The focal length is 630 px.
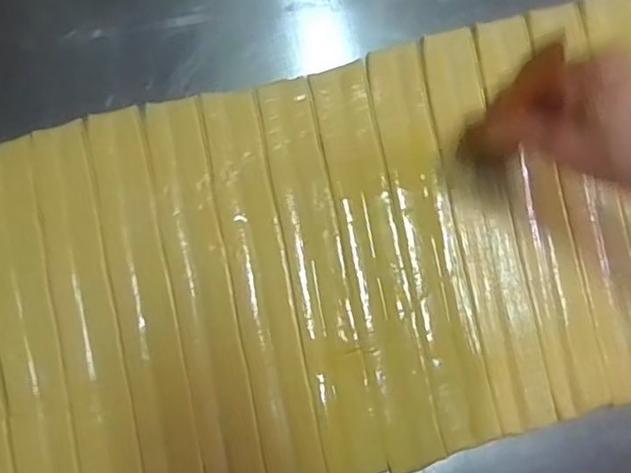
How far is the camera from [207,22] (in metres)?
0.515

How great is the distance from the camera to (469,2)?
54.1 cm

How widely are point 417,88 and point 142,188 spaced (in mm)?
233

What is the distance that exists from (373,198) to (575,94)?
0.175 metres

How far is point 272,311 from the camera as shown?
1.583 ft

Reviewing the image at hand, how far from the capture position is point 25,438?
1.520 feet

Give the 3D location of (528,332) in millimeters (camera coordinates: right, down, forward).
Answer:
(167, 76, 488)

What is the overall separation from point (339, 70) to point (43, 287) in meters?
0.286

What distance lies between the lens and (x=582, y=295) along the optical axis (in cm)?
49.5

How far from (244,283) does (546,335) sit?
0.788 ft

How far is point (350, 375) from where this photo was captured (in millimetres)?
479

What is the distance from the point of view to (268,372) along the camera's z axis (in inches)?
18.74

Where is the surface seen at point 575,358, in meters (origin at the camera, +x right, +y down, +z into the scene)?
(0.204, 0.097, 0.486)

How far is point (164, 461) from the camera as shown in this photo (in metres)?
0.464

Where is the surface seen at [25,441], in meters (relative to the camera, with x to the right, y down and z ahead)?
(-0.218, 0.155, 0.463)

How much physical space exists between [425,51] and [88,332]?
1.141 feet

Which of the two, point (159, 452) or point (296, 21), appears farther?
point (296, 21)

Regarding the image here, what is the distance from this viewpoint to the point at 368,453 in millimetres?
468

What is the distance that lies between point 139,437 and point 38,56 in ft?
1.029
